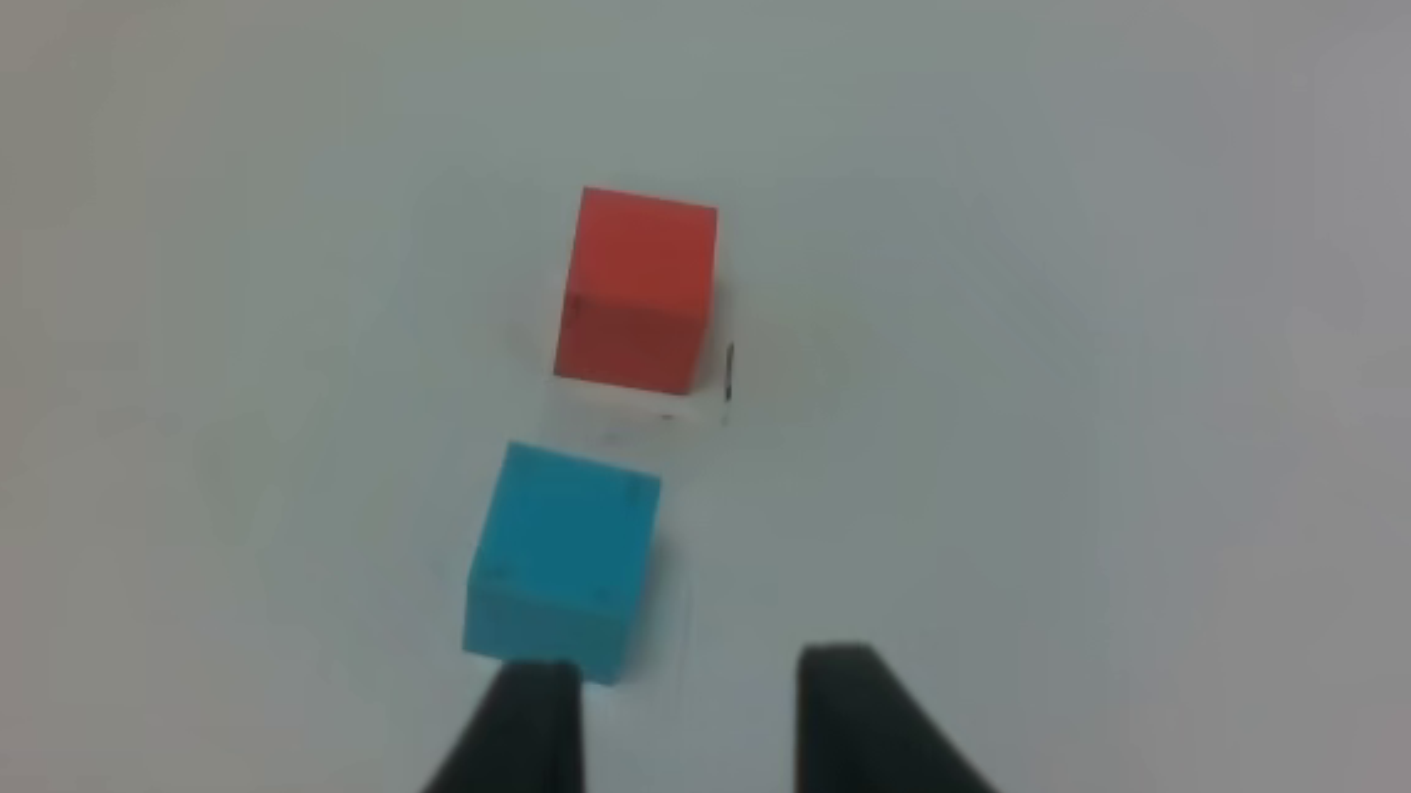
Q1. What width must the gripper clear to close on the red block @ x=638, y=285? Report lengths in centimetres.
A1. 3.9 centimetres

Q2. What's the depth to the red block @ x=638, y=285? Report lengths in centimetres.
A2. 40.7 centimetres

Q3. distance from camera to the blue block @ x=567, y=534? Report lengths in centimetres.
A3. 36.2 centimetres

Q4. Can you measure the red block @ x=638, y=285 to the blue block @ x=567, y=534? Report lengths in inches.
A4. 3.1 inches

